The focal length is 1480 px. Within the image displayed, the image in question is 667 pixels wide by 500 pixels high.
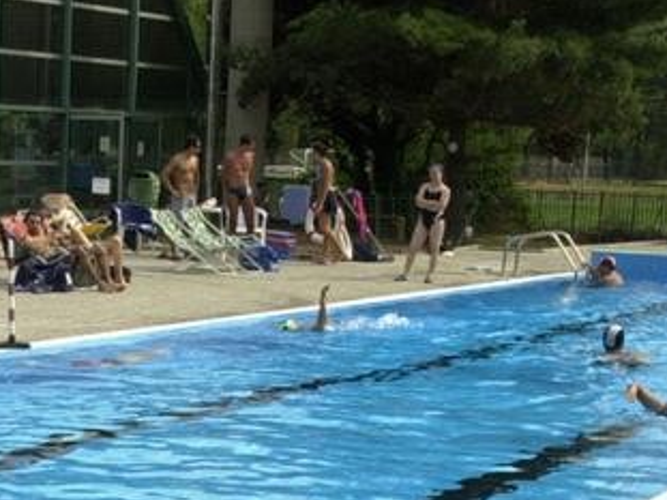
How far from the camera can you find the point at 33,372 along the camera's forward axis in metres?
11.0

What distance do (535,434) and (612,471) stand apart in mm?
1027

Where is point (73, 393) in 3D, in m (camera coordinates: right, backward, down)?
(-1.83, -10.42, 1.02)

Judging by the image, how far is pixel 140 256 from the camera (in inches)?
809

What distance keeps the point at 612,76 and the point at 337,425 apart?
16009 mm

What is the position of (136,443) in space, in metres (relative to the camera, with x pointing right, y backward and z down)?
(-1.20, -9.09, 1.19)

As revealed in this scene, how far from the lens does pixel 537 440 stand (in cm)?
997

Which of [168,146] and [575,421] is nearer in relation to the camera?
[575,421]

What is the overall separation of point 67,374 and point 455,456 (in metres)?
3.21

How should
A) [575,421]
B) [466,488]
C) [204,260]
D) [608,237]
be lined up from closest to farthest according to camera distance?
[466,488] < [575,421] < [204,260] < [608,237]

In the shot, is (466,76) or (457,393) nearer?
(457,393)

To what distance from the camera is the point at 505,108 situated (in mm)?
24630

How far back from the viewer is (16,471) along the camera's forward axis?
825cm

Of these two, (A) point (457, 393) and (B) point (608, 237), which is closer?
(A) point (457, 393)

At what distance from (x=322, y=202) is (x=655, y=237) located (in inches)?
473

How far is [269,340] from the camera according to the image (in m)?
13.6

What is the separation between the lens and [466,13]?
82.6 ft

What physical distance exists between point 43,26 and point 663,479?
55.7 feet

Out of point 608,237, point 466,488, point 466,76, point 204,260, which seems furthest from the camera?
point 608,237

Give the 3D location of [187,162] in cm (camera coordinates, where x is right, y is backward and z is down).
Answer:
(-200, -2048, -121)

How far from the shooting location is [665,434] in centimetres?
1040

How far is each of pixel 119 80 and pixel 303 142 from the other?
1030cm

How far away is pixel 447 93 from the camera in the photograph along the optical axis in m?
23.9
